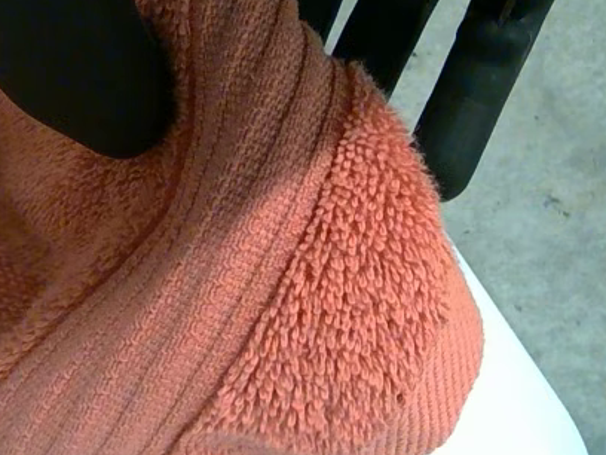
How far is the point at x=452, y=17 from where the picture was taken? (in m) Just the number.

0.582

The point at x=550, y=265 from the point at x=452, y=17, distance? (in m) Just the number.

0.273

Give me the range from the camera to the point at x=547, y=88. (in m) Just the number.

0.571

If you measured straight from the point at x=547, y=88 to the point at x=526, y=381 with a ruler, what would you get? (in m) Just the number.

0.282

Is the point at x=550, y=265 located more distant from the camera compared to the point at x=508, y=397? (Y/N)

Y

